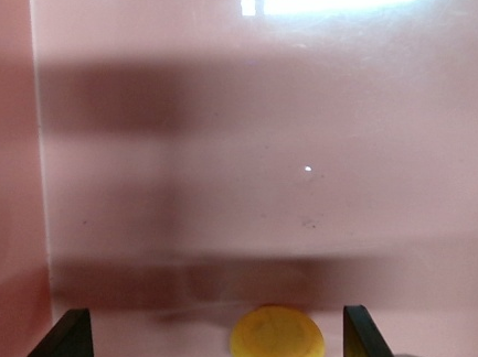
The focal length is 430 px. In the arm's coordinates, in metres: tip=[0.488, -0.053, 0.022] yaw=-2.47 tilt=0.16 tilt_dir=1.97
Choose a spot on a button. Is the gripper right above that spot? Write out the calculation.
Button: at (276, 349)
Where the gripper would land: (224, 279)
Error right in the image ~ 0.022 m
Error up in the image ~ -0.015 m
Image right, in the arm's axes = (cos(yaw), sin(yaw)) = (cos(-2.47), sin(-2.47)) = (-0.783, -0.622)
Image up, in the arm's axes = (-sin(yaw), cos(yaw)) = (0.622, -0.783)
Move = error right * image right + error up * image up = 0.022 * (-0.783, -0.622) + (-0.015) * (0.622, -0.783) = (-0.027, -0.002) m
New position = tip + move = (0.488, -0.053) + (-0.027, -0.002) = (0.461, -0.055) m
Distance to move = sqrt((-0.027)**2 + (-0.002)**2) = 0.027 m
Lined up (within 0.02 m)? 0.027 >= 0.02, so no
